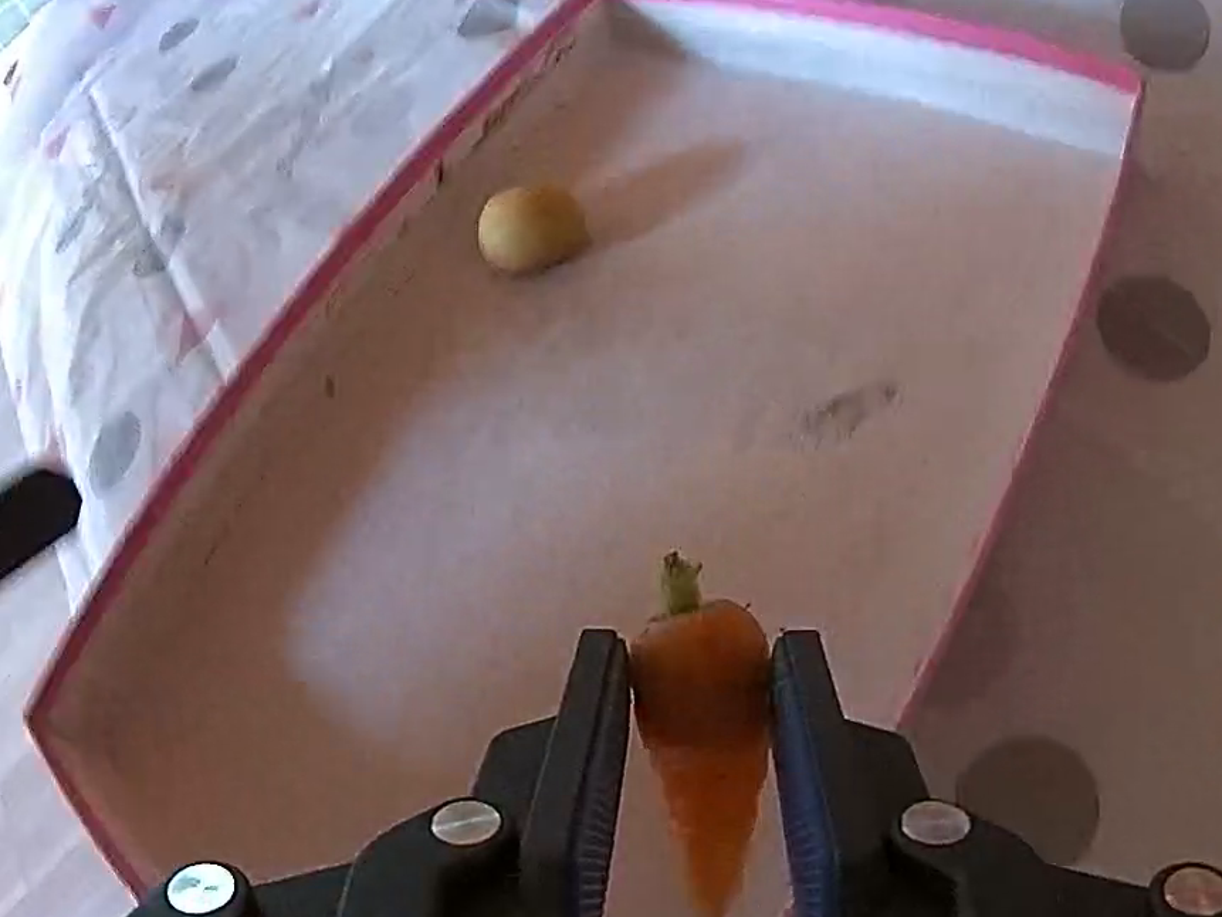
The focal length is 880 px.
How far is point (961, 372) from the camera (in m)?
0.20
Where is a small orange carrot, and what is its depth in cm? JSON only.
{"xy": [700, 679], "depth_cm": 11.1}
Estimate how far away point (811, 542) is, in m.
0.19
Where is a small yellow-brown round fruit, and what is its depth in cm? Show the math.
Pixel: (531, 230)
Opposite edges: (477, 237), (586, 222)
Size in pixels = √((586 − 477)² + (237 − 222)²) = 110 px
Physical size ≈ 3.0 cm
Depth = focal length × physical size / size in pixels = 880 × 3.0 / 110 = 24.0 cm
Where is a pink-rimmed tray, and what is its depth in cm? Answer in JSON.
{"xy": [855, 10], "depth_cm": 23.7}
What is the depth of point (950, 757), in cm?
16.0
